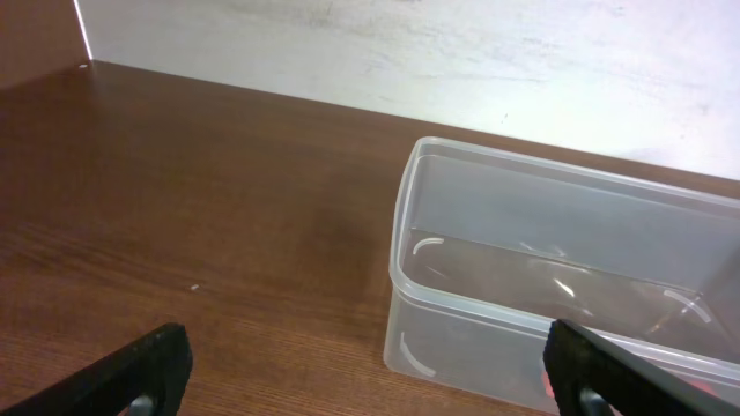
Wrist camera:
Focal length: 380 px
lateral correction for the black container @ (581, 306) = Not found.
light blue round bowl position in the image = No light blue round bowl in view.
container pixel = (555, 173)
